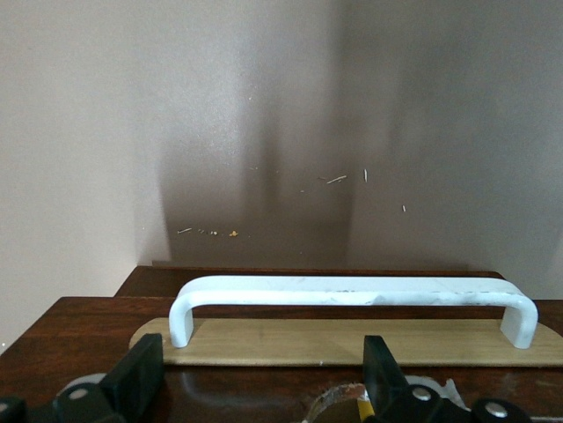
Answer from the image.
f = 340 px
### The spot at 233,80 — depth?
about 0.256 m

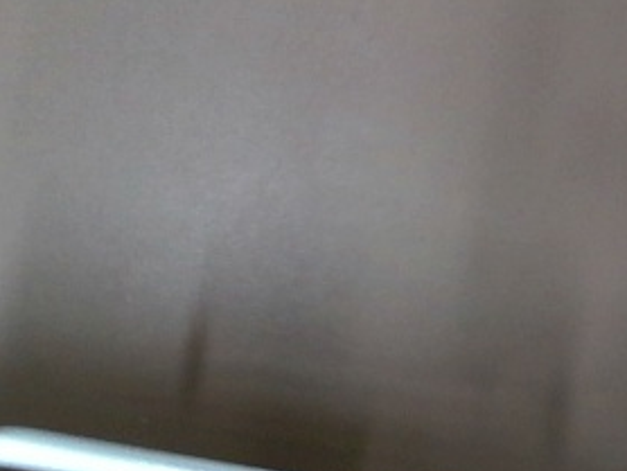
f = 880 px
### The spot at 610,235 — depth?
about 0.386 m

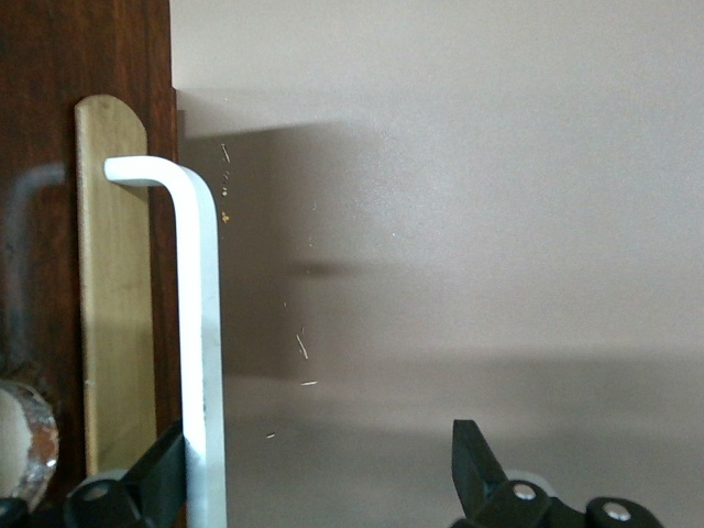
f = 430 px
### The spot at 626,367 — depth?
about 0.240 m

